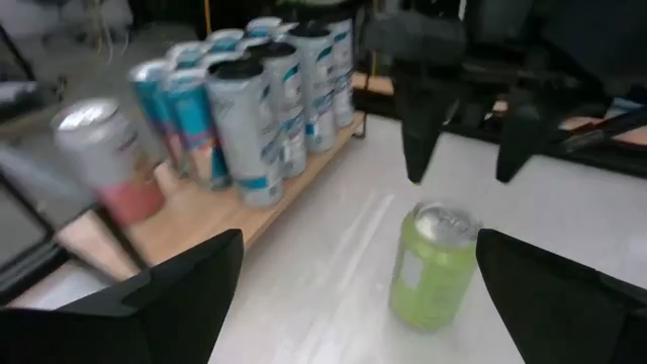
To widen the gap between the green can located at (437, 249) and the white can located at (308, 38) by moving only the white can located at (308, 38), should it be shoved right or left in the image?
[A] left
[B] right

[A] left

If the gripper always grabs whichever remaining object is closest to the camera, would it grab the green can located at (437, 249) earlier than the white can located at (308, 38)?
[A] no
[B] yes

[B] yes

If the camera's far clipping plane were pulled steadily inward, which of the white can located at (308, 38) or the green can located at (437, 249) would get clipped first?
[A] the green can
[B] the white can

[B] the white can

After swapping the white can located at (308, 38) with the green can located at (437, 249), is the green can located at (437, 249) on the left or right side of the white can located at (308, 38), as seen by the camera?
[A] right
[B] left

[B] left

